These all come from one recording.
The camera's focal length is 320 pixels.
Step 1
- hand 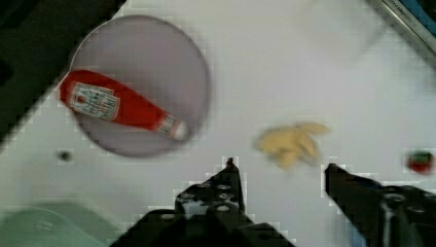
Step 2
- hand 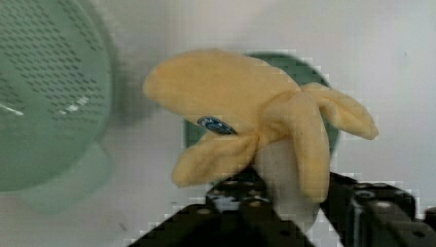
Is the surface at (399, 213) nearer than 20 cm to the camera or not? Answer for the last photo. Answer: yes
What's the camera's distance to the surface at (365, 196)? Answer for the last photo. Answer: Roughly 12.5 cm.
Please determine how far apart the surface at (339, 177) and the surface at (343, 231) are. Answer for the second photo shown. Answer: Best guess: 2.4 cm.
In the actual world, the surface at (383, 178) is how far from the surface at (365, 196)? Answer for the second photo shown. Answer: 21.4 cm or so.
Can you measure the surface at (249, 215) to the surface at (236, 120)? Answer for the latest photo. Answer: Roughly 7.5 cm.
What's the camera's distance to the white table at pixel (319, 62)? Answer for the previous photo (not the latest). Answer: The camera is 57.6 cm from the white table at pixel (319, 62).
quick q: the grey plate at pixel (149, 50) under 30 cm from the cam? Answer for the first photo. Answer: no
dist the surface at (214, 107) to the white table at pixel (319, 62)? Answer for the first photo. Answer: About 20.7 cm.
